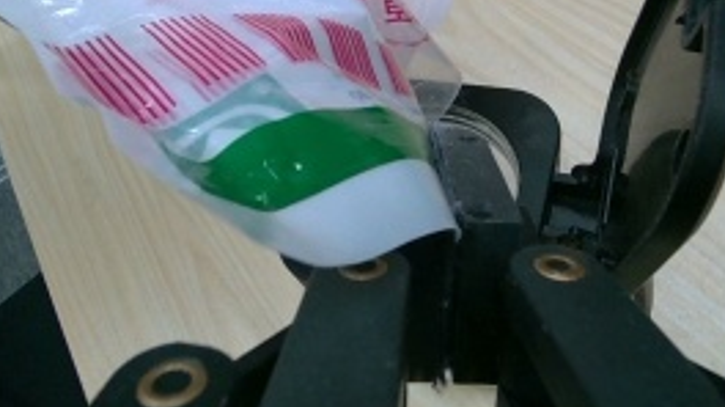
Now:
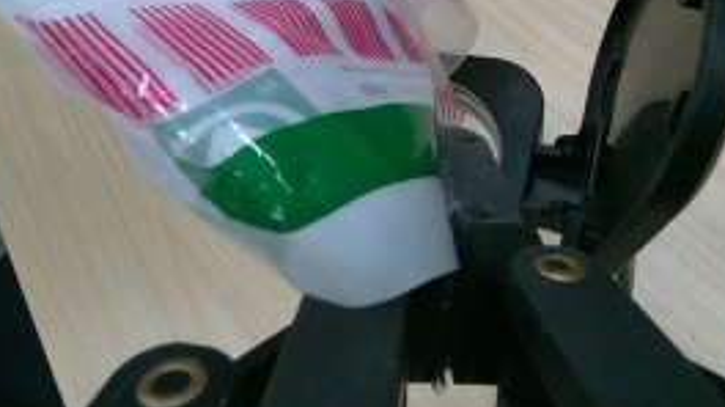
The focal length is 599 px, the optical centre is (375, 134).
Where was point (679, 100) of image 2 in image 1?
[683, 138]
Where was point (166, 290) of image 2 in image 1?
[193, 311]
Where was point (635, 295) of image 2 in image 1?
[654, 321]
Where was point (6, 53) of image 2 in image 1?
[42, 81]
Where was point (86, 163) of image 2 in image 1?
[117, 187]
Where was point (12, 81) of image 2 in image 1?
[47, 107]
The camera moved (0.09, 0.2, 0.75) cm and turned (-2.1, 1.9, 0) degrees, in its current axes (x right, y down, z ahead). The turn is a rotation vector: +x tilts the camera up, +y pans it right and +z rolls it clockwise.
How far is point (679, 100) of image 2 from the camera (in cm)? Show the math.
Same point in image 1: (683, 138)
Lens distortion: small
Without the rotation = (683, 138) rotated by (2.1, -1.9, 0) degrees = (658, 116)
Disparity in x = 658 - 679 = -21 px
Pixels from centre = 658 - 375 = 283 px
Depth = (focal length · move right - pixels from centre · move ahead) / disparity = (599 · 0.09 - 283 · 0.75) / (-21) = (53.91 - 212.25) / (-21) = -158.34 / (-21) = 7.5 cm
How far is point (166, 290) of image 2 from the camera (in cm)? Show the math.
Same point in image 1: (193, 311)
Lens distortion: small
Without the rotation = (193, 311) rotated by (2.1, -1.9, 0) degrees = (173, 289)
Disparity in x = 173 - 166 = 7 px, too small to triangulate
Estimated depth ≈ 25.3 cm
